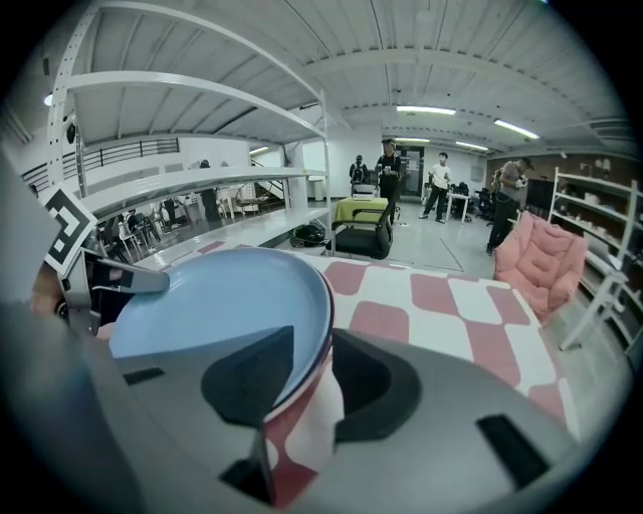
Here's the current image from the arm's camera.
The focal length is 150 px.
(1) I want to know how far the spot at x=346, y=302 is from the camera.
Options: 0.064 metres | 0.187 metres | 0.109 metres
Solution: 0.187 metres
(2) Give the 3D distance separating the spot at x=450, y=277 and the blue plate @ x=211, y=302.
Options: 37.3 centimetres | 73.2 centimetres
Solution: 37.3 centimetres
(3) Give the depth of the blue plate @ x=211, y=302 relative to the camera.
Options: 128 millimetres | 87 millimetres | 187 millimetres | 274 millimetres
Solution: 187 millimetres
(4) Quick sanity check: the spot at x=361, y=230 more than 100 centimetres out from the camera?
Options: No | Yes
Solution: Yes
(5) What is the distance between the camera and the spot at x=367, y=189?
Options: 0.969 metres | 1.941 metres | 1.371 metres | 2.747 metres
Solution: 1.941 metres
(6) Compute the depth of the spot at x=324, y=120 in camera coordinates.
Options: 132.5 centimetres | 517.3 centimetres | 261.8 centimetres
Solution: 132.5 centimetres
